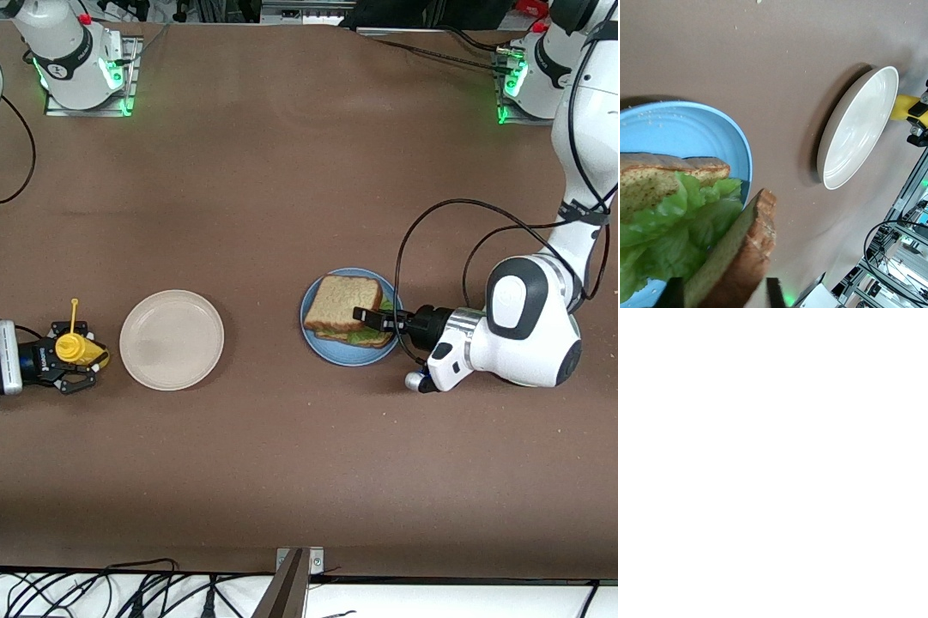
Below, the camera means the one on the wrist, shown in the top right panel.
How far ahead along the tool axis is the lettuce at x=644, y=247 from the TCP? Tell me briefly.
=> Approximately 0.030 m.
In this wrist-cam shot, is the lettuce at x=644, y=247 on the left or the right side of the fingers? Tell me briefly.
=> Left, as far as I can tell.
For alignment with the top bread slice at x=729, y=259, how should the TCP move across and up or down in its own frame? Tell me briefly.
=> You'd go 0.004 m to the right and 0.029 m up.
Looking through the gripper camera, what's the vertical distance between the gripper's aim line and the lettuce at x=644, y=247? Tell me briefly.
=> About 0.017 m up.
